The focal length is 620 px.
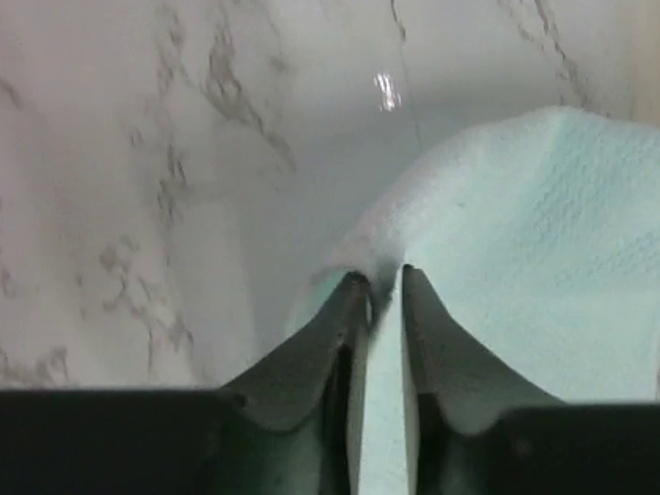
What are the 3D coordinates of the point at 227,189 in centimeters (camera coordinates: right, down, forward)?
(-3.4, -2.0, 21.0)

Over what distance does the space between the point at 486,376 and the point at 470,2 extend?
202 millimetres

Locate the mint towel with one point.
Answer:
[586,222]

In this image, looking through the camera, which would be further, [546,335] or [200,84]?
[546,335]

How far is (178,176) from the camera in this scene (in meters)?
0.201

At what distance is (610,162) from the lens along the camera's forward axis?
20.3cm

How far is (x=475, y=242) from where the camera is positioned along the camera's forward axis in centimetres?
20.3

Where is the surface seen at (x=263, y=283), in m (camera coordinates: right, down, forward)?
(-0.023, 0.012, 0.222)

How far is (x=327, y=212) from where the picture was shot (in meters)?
0.229

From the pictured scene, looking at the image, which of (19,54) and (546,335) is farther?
(546,335)

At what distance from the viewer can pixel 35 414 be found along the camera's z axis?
0.036 metres

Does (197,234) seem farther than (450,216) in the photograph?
Yes

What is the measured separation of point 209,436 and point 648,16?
1.104ft

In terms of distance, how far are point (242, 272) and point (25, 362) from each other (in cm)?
6.9

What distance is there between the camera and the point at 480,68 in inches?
9.88

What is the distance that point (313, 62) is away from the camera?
21.6 cm

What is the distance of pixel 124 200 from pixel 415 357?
12.9 cm

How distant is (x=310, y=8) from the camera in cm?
21.2
